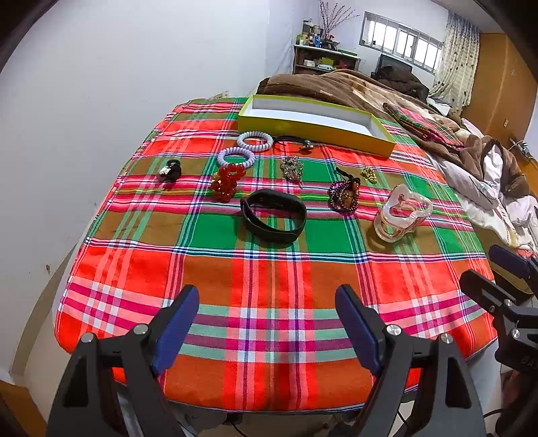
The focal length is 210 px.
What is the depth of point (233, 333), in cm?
13.6
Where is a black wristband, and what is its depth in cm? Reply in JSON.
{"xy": [266, 198], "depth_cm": 21.1}
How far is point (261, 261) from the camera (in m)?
0.173
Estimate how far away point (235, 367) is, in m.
0.120
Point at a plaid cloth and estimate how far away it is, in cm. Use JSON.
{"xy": [268, 343], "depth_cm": 13.3}
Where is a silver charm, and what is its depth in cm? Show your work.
Pixel: (290, 166)
Edge pixels: (281, 171), (302, 171)
Size in pixels = 302 - 281 = 21 px
Physical size ≈ 2.7 cm
Depth = focal length × physical size / size in pixels = 210 × 2.7 / 21 = 27.0 cm
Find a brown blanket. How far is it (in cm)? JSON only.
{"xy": [350, 88], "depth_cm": 64.1}
